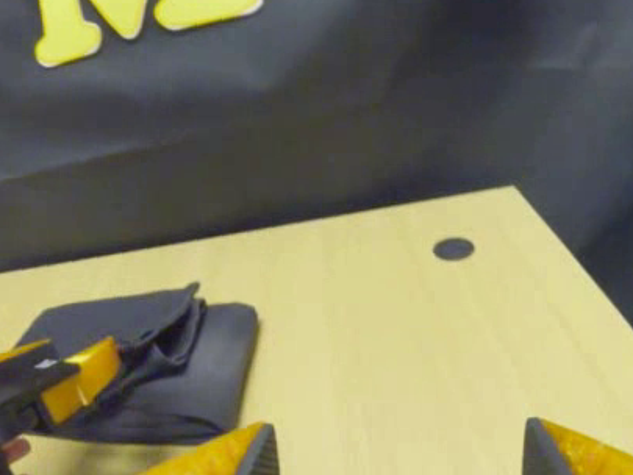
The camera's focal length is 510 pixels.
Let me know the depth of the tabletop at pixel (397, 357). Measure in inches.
19.6 in
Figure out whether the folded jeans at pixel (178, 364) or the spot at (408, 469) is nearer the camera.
the spot at (408, 469)
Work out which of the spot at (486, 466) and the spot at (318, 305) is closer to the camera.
the spot at (486, 466)
